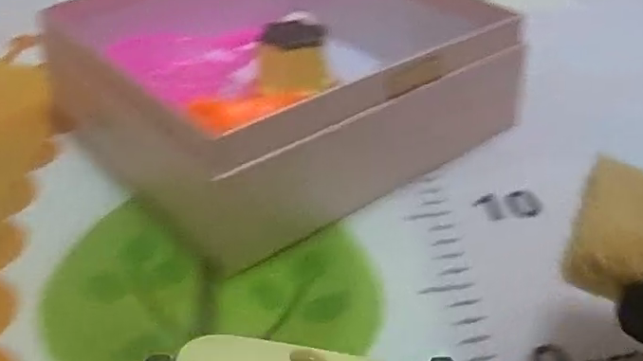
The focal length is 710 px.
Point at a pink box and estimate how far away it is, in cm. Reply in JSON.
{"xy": [245, 192], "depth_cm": 27.8}
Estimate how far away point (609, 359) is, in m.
0.244
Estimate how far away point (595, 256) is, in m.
0.190
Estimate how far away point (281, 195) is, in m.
0.292
